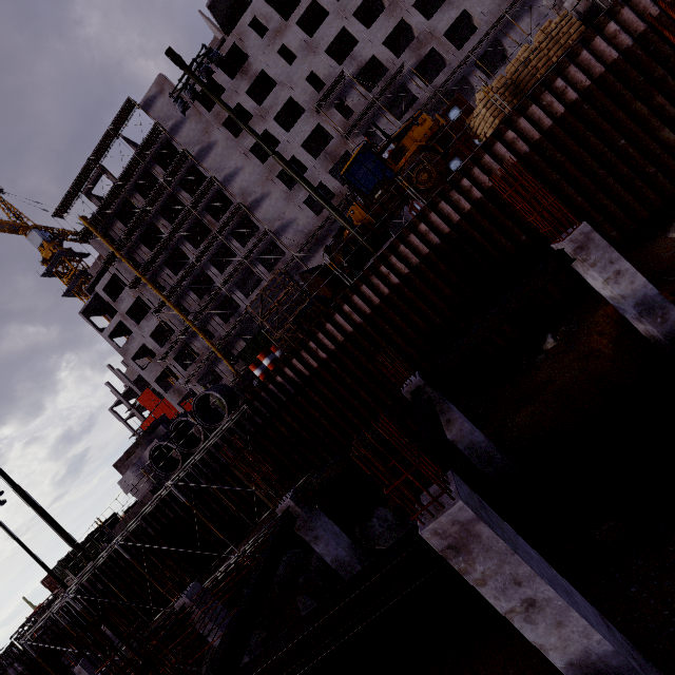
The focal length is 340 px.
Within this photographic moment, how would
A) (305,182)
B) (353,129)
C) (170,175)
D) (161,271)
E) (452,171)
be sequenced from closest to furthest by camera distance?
(305,182) → (452,171) → (353,129) → (170,175) → (161,271)

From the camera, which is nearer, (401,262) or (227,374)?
(401,262)

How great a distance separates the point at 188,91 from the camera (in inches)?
540

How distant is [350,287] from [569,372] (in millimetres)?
7487

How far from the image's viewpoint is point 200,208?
37656 millimetres

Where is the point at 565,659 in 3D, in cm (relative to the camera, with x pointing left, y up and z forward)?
(-245, -346, 363)

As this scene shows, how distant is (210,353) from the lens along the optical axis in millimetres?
38125

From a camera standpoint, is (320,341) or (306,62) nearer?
(320,341)

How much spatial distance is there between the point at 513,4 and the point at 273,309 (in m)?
37.2

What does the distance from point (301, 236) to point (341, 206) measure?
5.31m

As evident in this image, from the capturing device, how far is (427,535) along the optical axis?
3.65 metres

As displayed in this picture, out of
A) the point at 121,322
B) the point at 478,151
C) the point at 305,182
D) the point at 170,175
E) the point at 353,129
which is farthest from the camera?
the point at 121,322

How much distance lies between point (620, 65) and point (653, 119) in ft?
6.46

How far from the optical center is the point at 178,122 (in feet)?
120

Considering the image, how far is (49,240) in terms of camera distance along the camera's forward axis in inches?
2156

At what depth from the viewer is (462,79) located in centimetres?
3347

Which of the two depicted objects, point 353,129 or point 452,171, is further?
point 353,129

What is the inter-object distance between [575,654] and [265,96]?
48.0 m

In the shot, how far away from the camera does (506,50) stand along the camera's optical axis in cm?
3206

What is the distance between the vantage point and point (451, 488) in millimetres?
3820

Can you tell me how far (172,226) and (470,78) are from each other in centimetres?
3331

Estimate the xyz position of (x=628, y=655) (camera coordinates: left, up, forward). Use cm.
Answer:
(-316, -346, 367)

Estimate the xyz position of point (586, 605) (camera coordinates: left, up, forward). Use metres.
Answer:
(-2.92, -3.15, 3.96)
